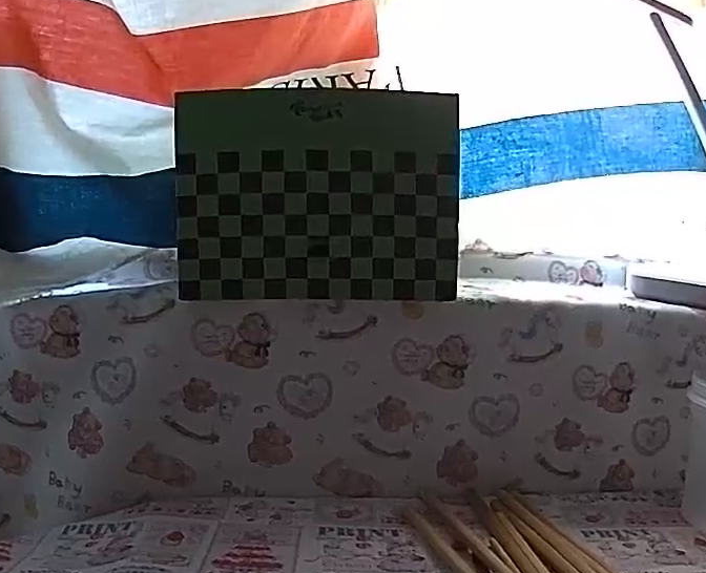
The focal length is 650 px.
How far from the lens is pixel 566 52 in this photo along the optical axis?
52.8 cm

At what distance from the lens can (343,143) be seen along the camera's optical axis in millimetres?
388

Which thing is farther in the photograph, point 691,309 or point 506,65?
point 506,65

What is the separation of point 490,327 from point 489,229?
14.3 cm

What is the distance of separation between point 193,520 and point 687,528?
0.348 m

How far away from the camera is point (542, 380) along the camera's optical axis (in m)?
0.440

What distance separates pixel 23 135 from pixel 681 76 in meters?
0.500

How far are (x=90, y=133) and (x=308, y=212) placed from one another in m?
0.182

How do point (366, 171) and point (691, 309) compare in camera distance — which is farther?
point (691, 309)

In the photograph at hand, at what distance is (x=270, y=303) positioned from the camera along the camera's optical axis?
1.378 ft

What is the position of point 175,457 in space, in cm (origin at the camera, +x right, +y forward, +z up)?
(-12.3, 42.4, -11.7)

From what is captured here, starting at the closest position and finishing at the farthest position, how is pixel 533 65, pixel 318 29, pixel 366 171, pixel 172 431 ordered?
1. pixel 366 171
2. pixel 172 431
3. pixel 318 29
4. pixel 533 65

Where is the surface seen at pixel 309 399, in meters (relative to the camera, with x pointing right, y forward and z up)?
(-0.029, 0.424, -0.075)

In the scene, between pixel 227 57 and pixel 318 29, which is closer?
pixel 227 57

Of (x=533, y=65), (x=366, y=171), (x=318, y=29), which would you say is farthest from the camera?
(x=533, y=65)

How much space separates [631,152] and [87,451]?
517 millimetres

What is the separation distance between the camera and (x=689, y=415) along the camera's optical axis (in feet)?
1.480

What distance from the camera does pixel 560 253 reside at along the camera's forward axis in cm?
55.3

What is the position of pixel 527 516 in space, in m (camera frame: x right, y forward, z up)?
(0.121, 0.402, -0.149)

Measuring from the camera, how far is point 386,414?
1.422 ft

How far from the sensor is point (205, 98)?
1.243 ft

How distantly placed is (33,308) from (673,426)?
48.2 centimetres

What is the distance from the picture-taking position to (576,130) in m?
0.539
